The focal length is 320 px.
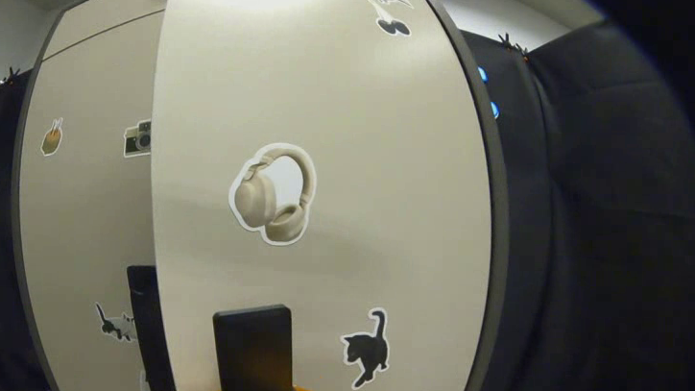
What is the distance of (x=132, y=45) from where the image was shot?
0.233 metres

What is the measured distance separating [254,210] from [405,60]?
0.157 m

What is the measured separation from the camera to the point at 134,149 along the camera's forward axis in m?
0.222

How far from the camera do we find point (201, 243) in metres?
0.127

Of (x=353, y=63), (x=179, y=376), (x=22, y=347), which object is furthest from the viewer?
(x=22, y=347)

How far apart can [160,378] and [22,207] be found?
0.899 ft

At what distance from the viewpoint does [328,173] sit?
156 millimetres

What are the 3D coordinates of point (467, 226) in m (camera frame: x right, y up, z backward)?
(0.087, -0.020, -0.209)

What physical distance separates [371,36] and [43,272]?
1.293ft

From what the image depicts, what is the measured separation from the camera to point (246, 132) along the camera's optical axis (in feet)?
0.464

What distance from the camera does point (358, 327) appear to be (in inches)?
6.22

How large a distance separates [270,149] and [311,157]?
0.021m

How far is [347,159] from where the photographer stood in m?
0.162

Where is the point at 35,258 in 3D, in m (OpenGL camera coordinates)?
(-0.329, -0.058, -0.195)

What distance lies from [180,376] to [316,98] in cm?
17.9

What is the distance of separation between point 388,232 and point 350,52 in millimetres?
124

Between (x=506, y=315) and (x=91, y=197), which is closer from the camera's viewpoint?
(x=91, y=197)

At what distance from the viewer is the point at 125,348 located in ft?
0.656

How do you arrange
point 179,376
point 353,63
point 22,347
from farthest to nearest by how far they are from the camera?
1. point 22,347
2. point 353,63
3. point 179,376

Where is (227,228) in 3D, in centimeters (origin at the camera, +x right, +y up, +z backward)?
(-5.5, -1.6, -13.2)

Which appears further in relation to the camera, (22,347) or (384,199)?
(22,347)

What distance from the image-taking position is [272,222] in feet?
0.460

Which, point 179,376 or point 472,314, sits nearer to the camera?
point 179,376
